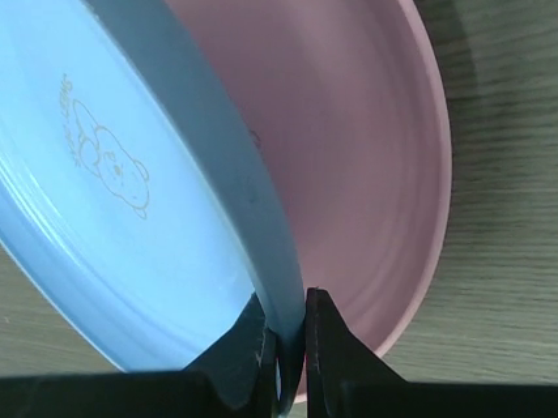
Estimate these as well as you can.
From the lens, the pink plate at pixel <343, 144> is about 7 inches away.
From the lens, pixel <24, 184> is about 9 inches away.
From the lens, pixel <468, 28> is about 6 inches away.
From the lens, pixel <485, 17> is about 6 inches away.
